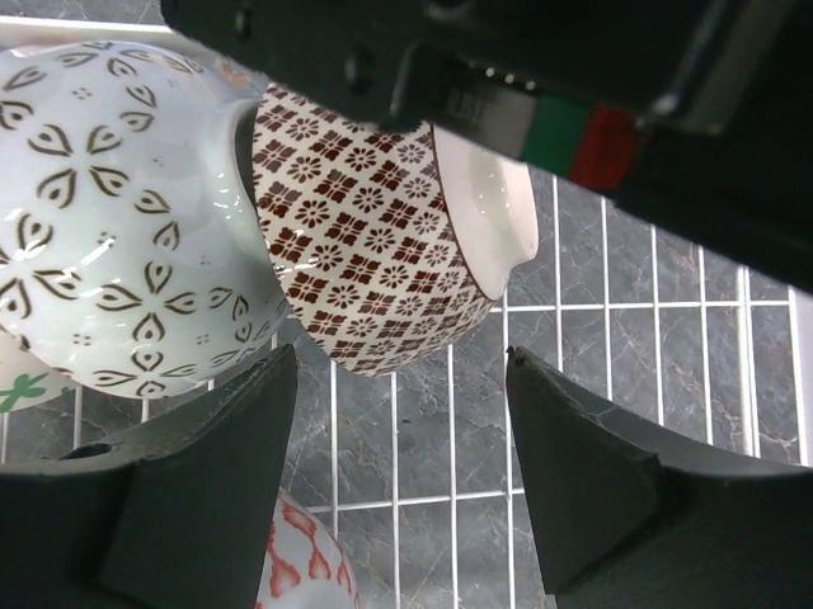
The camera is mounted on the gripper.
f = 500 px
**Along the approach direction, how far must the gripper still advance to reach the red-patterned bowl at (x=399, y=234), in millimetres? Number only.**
18

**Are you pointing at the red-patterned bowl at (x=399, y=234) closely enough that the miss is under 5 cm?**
Yes

